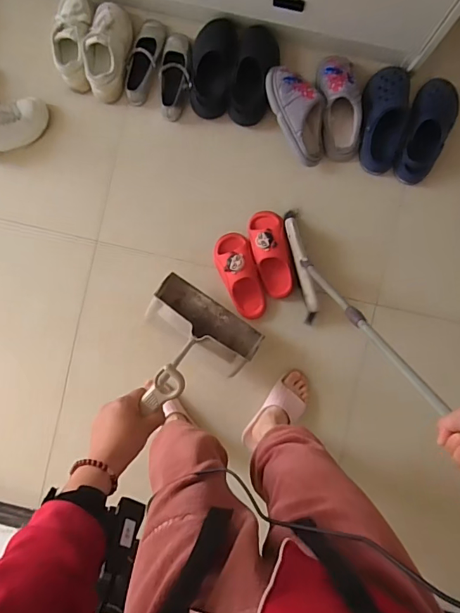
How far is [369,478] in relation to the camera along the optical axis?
117.4 centimetres

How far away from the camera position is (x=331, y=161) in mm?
1254

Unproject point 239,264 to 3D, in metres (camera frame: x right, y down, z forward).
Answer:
(0.026, -0.112, 1.171)

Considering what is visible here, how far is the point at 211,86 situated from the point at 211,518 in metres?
1.077

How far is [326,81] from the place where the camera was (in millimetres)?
1171

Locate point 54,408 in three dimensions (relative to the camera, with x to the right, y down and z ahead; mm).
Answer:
(-520, 301, 1308)

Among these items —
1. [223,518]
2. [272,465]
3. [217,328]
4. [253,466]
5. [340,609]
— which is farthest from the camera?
[217,328]

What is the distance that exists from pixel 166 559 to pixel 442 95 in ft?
4.237

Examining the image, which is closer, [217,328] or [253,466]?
[253,466]

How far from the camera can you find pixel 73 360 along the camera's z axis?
4.261ft

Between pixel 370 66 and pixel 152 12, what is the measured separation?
2.132 ft

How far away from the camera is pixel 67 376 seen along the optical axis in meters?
1.301

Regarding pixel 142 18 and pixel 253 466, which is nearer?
pixel 253 466

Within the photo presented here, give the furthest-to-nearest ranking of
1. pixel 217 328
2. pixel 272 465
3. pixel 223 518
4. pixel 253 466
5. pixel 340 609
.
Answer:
pixel 217 328
pixel 253 466
pixel 272 465
pixel 223 518
pixel 340 609

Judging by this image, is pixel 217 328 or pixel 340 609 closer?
pixel 340 609

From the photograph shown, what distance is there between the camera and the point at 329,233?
1.291m

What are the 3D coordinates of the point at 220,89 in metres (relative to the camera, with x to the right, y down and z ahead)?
(-0.025, -0.596, 1.215)

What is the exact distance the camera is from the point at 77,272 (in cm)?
127.9

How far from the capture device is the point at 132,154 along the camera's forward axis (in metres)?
1.254

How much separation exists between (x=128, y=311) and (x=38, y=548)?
1.009 metres

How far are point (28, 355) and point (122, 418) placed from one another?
0.942m

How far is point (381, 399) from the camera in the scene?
1175mm

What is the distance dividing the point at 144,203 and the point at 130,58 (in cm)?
38.9
